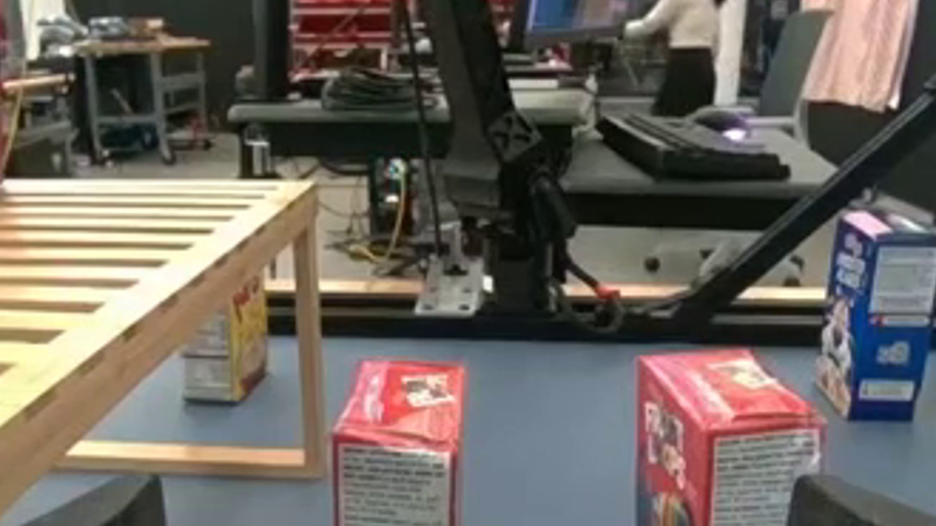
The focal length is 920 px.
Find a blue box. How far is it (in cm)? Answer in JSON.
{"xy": [886, 248], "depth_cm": 55.8}
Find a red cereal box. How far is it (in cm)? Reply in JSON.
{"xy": [405, 410], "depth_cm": 31.6}
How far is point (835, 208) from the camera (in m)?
0.70
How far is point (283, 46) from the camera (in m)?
1.25
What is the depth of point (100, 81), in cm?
503.5
